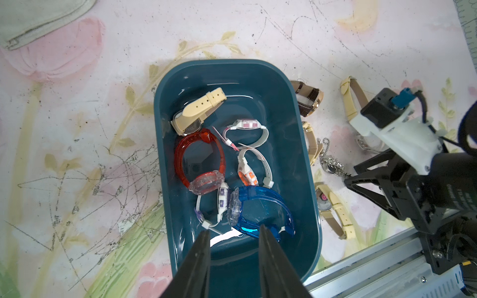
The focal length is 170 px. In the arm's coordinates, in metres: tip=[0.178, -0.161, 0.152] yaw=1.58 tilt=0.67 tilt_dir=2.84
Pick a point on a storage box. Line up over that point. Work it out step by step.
Storage box: at (281, 108)
Spot straight below the gripper: (211, 202)
Gap right in the image ≈ 0.089 m
Gap up in the image ≈ 0.117 m
Image right, in the arm's axes = (cos(yaw), sin(yaw)) = (cos(1.58), sin(1.58)) = (-0.009, 1.000)
Image up, in the arm's axes = (-sin(yaw), cos(yaw)) = (-1.000, -0.009)
Move = gap right × image right + gap up × image up = 0.089 × (-0.009, 1.000) + 0.117 × (-1.000, -0.009) = (-0.118, 0.088) m
Target = tip + move = (0.178, -0.161) + (-0.118, 0.088) = (0.060, -0.073) m
Length of the move = √((-0.118)² + 0.088²) = 0.147 m
Lined up already (within 0.02 m)? 0.147 ≥ 0.02, so no
